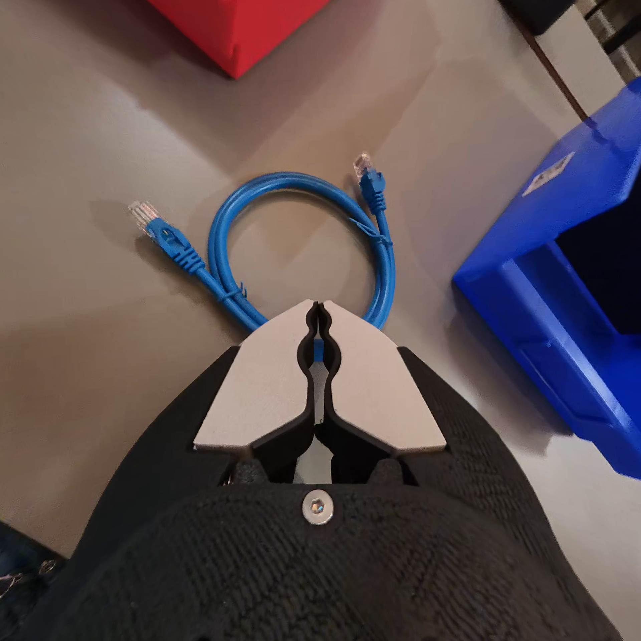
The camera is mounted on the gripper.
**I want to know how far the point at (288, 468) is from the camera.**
15 cm.

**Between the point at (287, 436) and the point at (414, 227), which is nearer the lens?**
The point at (287, 436).

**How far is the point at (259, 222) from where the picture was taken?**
16 cm.

